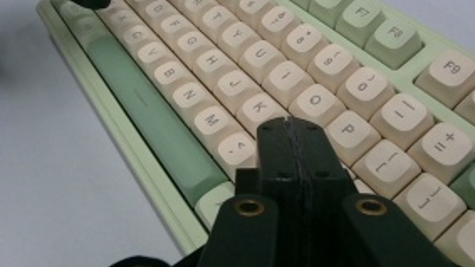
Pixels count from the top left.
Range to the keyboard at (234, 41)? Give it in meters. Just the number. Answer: 0.179
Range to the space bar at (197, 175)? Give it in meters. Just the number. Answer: 0.145
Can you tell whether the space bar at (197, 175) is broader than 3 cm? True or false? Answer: false
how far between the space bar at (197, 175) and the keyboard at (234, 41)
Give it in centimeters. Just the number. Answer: 7.1
